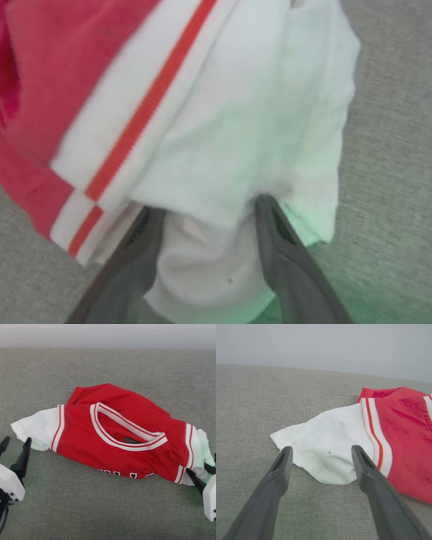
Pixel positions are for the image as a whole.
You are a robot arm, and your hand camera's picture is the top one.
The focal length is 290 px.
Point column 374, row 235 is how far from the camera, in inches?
It's roughly 4.1 in from the lens.
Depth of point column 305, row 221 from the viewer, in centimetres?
The camera is 9.8 cm from point column 305, row 221.
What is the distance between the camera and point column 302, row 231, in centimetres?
Roughly 9.9 cm.
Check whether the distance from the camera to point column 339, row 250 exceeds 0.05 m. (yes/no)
Yes.
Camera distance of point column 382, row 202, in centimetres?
Point column 382, row 202 sits about 10.8 cm away.
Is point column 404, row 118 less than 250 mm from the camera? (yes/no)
Yes.
